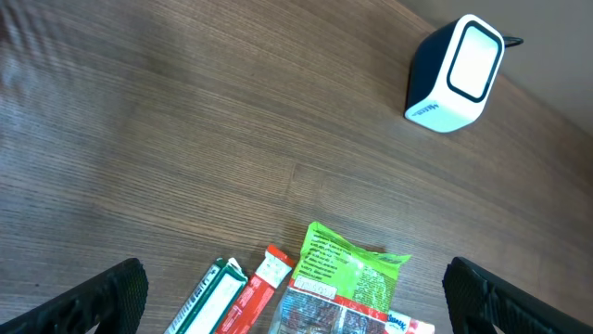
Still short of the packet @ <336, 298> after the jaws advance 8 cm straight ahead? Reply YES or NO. YES.
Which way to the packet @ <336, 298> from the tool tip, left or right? Right.
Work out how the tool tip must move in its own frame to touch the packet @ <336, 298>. Right by 4.2 cm, down by 18.5 cm and forward by 14.8 cm.
